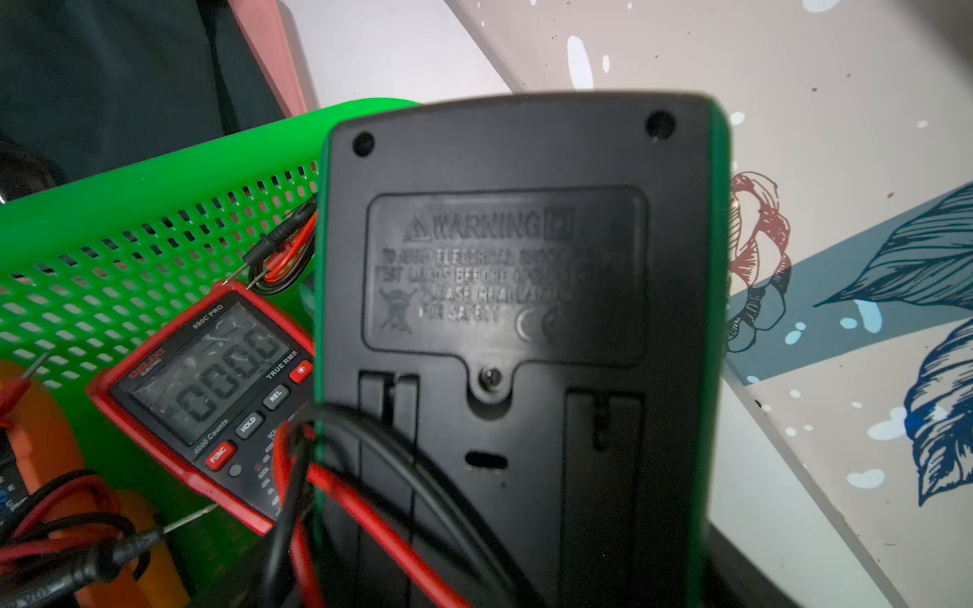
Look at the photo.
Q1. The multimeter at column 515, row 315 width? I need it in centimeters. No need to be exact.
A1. 8 cm

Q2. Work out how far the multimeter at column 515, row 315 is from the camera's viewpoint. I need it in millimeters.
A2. 64 mm

